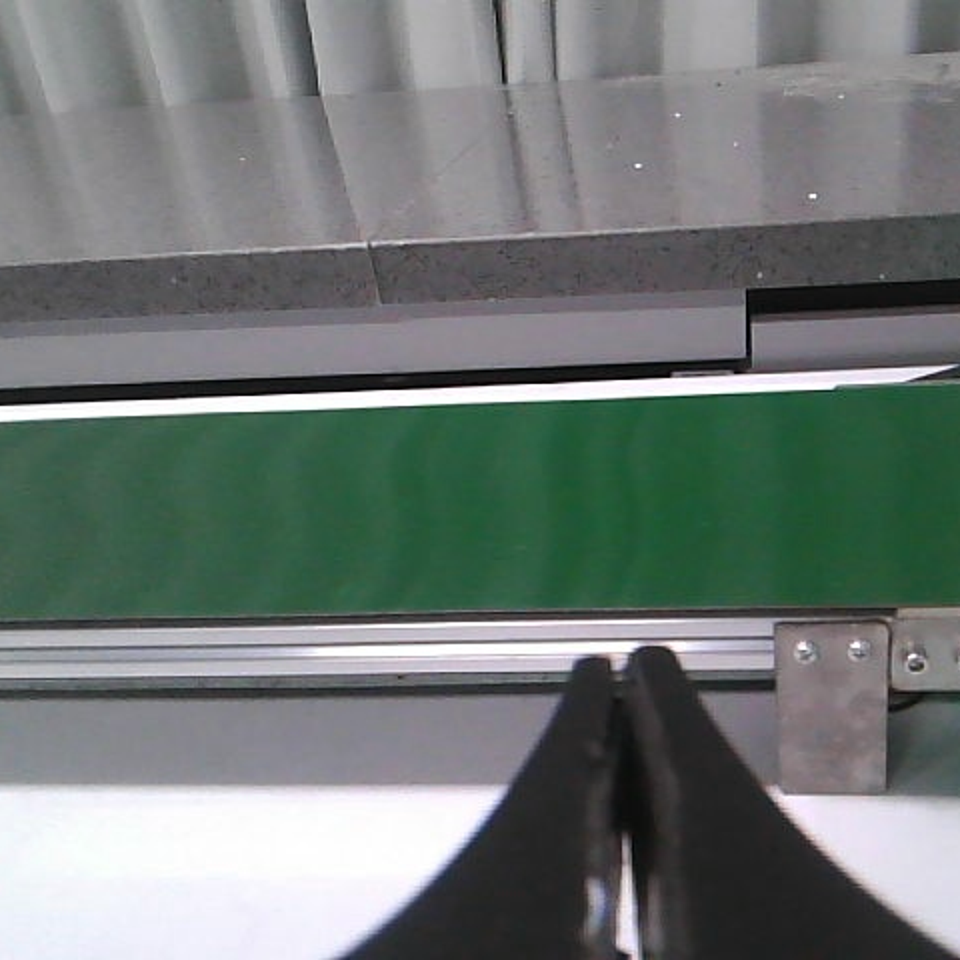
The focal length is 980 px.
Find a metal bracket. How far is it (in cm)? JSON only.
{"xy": [833, 665], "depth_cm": 29.9}
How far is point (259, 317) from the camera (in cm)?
62.2
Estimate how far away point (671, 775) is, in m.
0.09
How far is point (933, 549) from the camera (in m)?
0.32
